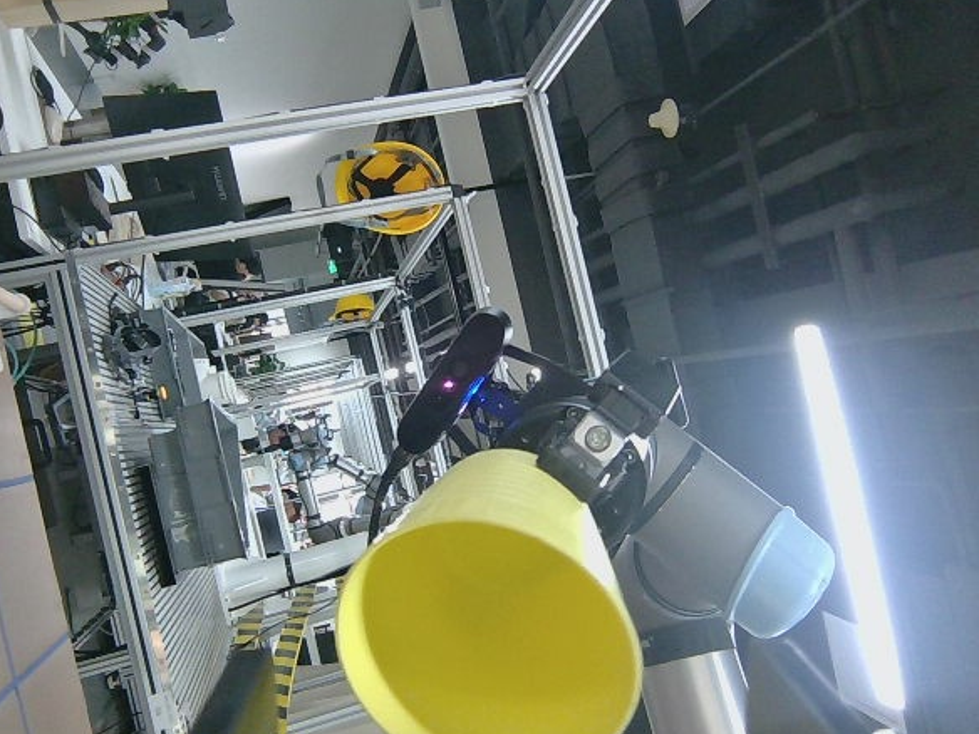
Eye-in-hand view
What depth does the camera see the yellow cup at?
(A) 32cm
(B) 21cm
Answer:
A
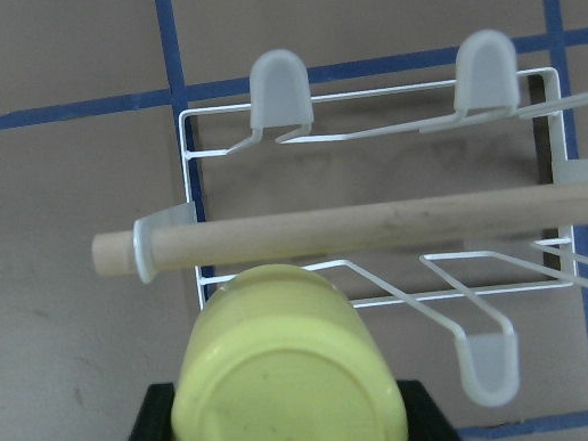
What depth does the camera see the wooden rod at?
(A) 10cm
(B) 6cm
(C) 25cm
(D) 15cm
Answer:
D
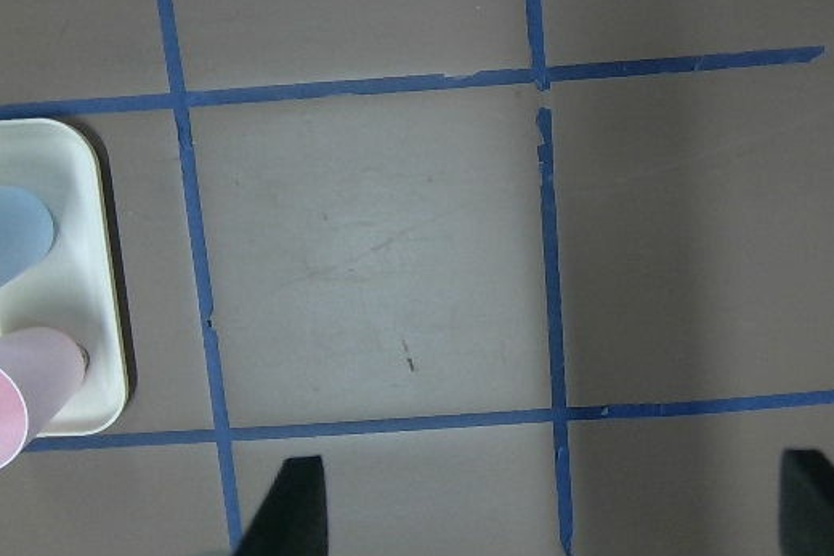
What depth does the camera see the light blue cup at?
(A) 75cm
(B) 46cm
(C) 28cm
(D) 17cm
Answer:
B
